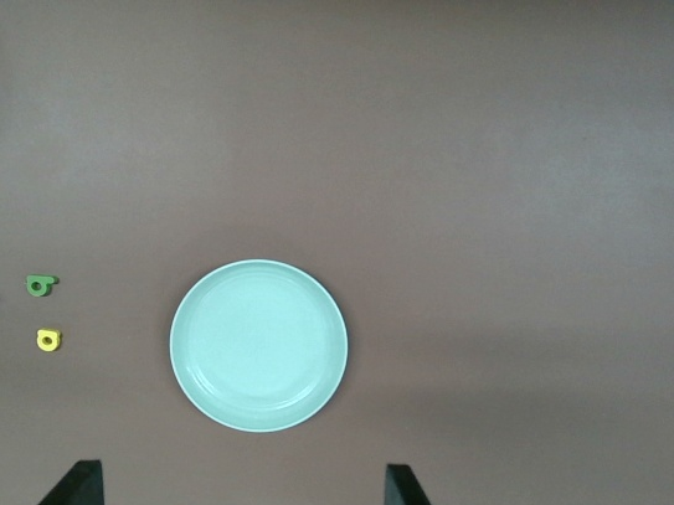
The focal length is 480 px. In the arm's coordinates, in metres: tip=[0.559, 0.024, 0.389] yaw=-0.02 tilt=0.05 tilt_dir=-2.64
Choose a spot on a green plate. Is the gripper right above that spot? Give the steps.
Green plate: at (258, 345)
Where the gripper would land: (282, 304)
Error right in the image ≈ -0.028 m
Error up in the image ≈ -0.049 m
Image right, in the arm's axes = (cos(yaw), sin(yaw)) = (cos(-0.02), sin(-0.02)) = (1.000, -0.020)
Image up, in the arm's axes = (-sin(yaw), cos(yaw)) = (0.020, 1.000)
Move = error right × image right + error up × image up = -0.028 × (1.000, -0.020) + (-0.049) × (0.020, 1.000) = (-0.029, -0.048) m
Target = tip + move = (0.559, 0.024) + (-0.029, -0.048) = (0.530, -0.024) m
Length of the move = √((-0.029)² + (-0.048)²) = 0.056 m
Lined up (within 0.02 m)? 0.056 ≥ 0.02, so no
